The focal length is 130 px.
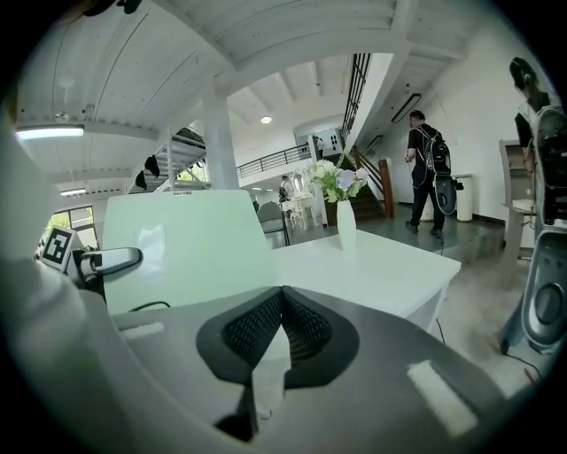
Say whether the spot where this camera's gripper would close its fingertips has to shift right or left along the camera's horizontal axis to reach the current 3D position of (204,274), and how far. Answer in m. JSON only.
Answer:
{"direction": "left", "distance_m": 0.145}

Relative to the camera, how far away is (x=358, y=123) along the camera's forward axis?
2844 mm

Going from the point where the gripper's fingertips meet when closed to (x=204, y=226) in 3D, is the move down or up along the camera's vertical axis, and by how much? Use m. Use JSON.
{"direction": "up", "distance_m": 0.046}

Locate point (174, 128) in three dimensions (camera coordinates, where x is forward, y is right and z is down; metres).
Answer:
(1.521, -1.767, -1.541)

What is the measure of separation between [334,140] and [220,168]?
6960 millimetres

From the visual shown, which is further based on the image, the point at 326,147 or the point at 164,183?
the point at 326,147

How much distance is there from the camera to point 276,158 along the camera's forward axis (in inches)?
252.79

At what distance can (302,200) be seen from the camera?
3.076 metres

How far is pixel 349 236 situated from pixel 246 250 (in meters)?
0.408

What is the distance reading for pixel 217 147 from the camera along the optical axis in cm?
124.2

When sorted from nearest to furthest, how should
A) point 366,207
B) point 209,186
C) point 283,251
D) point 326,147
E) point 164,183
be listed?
point 283,251 → point 164,183 → point 209,186 → point 366,207 → point 326,147

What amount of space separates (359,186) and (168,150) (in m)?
1.495

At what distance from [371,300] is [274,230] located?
142.7cm

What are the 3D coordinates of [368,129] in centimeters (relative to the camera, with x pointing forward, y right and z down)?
(282.2, 226.4, -255.1)

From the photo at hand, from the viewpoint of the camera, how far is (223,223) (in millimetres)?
284

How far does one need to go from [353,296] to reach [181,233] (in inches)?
15.73

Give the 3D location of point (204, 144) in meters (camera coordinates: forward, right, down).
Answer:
(1.338, -0.968, -0.959)

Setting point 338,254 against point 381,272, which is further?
point 338,254

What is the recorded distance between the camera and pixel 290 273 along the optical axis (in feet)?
1.496

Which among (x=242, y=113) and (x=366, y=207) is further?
(x=242, y=113)

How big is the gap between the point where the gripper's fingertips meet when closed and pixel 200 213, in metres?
0.240

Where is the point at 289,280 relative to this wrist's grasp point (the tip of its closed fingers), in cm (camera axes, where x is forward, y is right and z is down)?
(30.4, 2.3, 13.1)

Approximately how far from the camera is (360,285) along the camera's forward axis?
30.3 centimetres

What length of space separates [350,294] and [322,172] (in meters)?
0.395

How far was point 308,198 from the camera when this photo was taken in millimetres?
3099

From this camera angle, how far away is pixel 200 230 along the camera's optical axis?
0.248 metres

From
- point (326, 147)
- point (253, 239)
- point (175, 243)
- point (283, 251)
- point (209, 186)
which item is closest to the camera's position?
point (175, 243)
